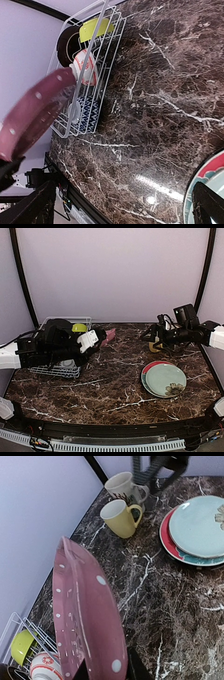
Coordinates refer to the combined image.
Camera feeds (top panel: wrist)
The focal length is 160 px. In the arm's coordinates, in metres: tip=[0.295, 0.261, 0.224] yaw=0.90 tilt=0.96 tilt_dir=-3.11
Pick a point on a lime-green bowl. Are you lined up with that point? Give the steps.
Lime-green bowl: pixel (93, 28)
Going straight down, the gripper lands at: (202, 164)
Gap right in the image ≈ -0.208 m
Gap up in the image ≈ 0.335 m
Image right, in the arm's axes = (cos(yaw), sin(yaw)) = (cos(0.90), sin(0.90)) = (0.622, 0.783)
Image up, in the arm's axes = (-sin(yaw), cos(yaw)) = (-0.783, 0.622)
Move = gap right * image right + gap up * image up = -0.208 * (0.622, 0.783) + 0.335 * (-0.783, 0.622) = (-0.392, 0.046) m
Target = tip + move = (0.295, 0.261) + (-0.392, 0.046) = (-0.097, 0.307) m
Distance to move = sqrt((-0.392)^2 + 0.046^2) = 0.395 m
Lined up (within 0.02 m)? 0.395 >= 0.02, so no
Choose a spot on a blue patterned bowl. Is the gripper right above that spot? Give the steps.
Blue patterned bowl: pixel (84, 116)
Going straight down, the gripper lands at: (202, 164)
Gap right in the image ≈ -0.294 m
Gap up in the image ≈ 0.114 m
Image right, in the arm's axes = (cos(yaw), sin(yaw)) = (cos(0.90), sin(0.90)) = (0.622, 0.783)
Image up, in the arm's axes = (-sin(yaw), cos(yaw)) = (-0.783, 0.622)
Move = gap right * image right + gap up * image up = -0.294 * (0.622, 0.783) + 0.114 * (-0.783, 0.622) = (-0.272, -0.159) m
Target = tip + move = (0.295, 0.261) + (-0.272, -0.159) = (0.023, 0.102) m
Distance to move = sqrt((-0.272)^2 + (-0.159)^2) = 0.315 m
Lined up (within 0.02 m)? 0.315 >= 0.02, so no
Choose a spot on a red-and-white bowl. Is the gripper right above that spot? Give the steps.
Red-and-white bowl: pixel (90, 73)
Going straight down, the gripper lands at: (202, 164)
Gap right in the image ≈ -0.246 m
Gap up in the image ≈ 0.220 m
Image right, in the arm's axes = (cos(yaw), sin(yaw)) = (cos(0.90), sin(0.90)) = (0.622, 0.783)
Image up, in the arm's axes = (-sin(yaw), cos(yaw)) = (-0.783, 0.622)
Move = gap right * image right + gap up * image up = -0.246 * (0.622, 0.783) + 0.220 * (-0.783, 0.622) = (-0.325, -0.056) m
Target = tip + move = (0.295, 0.261) + (-0.325, -0.056) = (-0.030, 0.205) m
Distance to move = sqrt((-0.325)^2 + (-0.056)^2) = 0.330 m
Lined up (within 0.02 m)? 0.330 >= 0.02, so no
